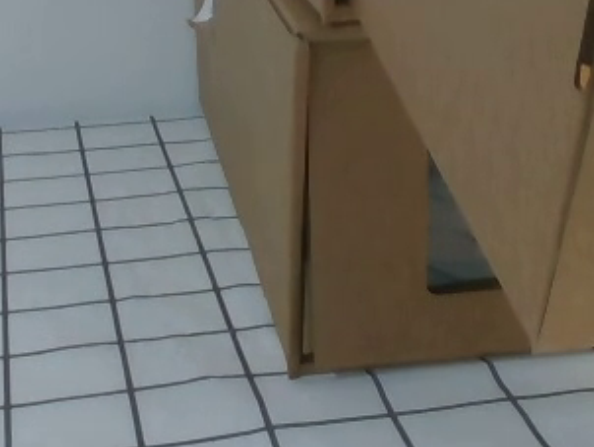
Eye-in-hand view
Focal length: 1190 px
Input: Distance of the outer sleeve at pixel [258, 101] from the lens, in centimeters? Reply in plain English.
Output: The outer sleeve at pixel [258, 101] sits about 48.1 cm away.
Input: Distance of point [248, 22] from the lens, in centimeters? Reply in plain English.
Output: Point [248, 22] sits about 48.9 cm away.
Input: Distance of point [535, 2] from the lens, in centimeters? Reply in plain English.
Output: Point [535, 2] sits about 25.2 cm away.
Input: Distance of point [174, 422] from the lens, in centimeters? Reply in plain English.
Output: Point [174, 422] sits about 42.6 cm away.
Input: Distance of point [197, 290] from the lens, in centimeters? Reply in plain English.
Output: Point [197, 290] sits about 51.5 cm away.
